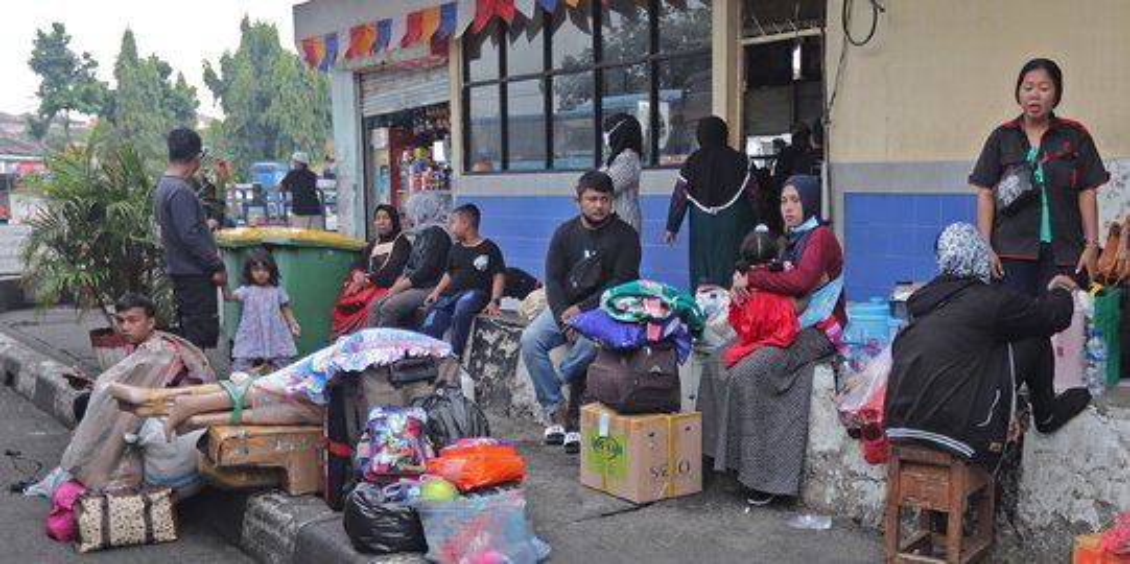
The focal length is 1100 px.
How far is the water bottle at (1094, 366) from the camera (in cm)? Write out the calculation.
Endpoints: (1095, 329), (1098, 395)
True span ≈ 29.0 cm
Apparent span = √((1098 − 1095)² + (395 − 329)²) = 66 px
Distance = focal length × true span ÷ apparent span = 1100 × 29.0 ÷ 66 = 483.3 cm
